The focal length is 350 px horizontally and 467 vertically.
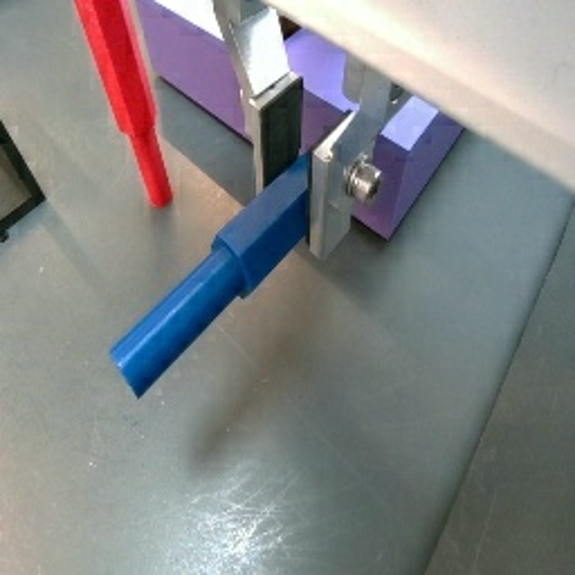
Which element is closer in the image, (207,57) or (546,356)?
(546,356)

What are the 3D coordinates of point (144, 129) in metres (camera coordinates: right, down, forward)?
(-0.076, -0.066, 0.193)

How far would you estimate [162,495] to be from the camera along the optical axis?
0.502 feet

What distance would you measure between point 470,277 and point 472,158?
82mm

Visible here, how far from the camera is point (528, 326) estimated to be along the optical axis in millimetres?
173

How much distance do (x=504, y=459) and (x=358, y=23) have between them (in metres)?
0.136

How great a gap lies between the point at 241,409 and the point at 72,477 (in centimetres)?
7.9

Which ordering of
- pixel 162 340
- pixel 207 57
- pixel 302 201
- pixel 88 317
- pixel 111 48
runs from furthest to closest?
pixel 207 57 → pixel 88 317 → pixel 111 48 → pixel 302 201 → pixel 162 340

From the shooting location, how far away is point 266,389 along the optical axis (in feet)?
0.570

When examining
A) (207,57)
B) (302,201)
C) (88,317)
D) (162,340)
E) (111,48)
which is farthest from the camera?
(207,57)

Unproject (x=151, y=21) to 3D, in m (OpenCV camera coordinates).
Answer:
(-0.098, -0.151, 0.263)

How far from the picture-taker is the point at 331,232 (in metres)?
0.142

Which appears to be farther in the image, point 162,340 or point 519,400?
point 519,400

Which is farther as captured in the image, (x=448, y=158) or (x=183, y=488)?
(x=448, y=158)

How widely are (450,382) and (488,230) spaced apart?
3.45 inches

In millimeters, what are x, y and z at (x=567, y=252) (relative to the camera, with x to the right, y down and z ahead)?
(156, -14, 190)

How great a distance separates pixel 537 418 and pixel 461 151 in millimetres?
158

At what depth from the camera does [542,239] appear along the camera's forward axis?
21.2 cm

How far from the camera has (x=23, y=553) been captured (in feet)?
0.474

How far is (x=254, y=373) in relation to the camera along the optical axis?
0.583ft

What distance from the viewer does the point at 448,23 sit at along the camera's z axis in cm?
6.1

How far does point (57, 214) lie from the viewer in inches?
9.12

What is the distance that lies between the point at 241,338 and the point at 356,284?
69mm
